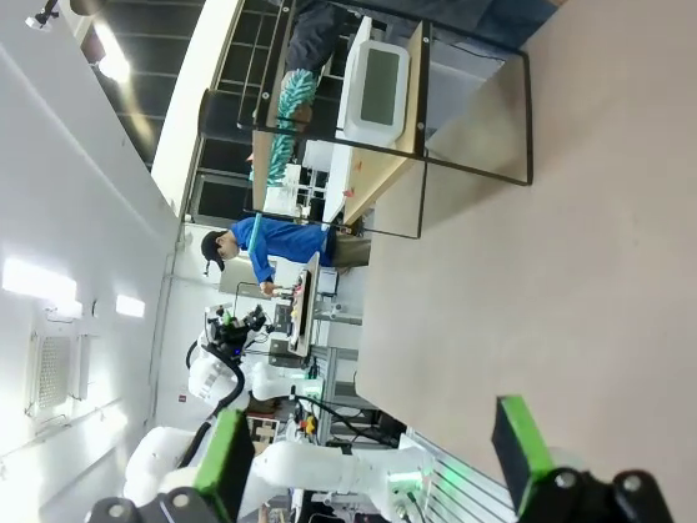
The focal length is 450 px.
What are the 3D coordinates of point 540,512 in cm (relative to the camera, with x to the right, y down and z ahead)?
(4.1, 5.3, 7.9)

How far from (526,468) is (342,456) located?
972 mm

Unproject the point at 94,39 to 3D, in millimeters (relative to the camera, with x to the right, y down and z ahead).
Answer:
(-3216, -2879, 4611)

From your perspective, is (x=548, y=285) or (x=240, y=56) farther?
(x=240, y=56)

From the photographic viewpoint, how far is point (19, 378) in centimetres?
217.2

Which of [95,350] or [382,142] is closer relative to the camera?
[382,142]

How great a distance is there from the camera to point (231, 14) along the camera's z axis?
572.3 cm

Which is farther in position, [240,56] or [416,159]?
[240,56]

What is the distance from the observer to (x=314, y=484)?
933 millimetres

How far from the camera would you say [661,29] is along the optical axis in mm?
308

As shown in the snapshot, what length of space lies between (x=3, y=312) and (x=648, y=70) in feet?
9.320

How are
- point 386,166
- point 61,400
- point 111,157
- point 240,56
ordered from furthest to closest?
1. point 240,56
2. point 111,157
3. point 61,400
4. point 386,166

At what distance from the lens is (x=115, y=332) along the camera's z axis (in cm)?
390.3

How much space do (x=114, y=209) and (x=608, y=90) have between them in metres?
3.989

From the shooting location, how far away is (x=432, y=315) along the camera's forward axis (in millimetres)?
788

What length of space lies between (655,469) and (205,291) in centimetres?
556.2

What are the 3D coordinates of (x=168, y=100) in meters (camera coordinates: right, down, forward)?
(-2.410, -2.187, 5.463)

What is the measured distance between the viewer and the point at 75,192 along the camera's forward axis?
9.261 feet

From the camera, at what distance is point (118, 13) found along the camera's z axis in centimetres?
521.6

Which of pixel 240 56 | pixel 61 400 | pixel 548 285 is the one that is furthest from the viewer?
pixel 240 56

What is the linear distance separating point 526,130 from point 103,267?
376.3 centimetres

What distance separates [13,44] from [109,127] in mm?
1539

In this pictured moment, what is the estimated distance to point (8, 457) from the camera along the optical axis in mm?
1904
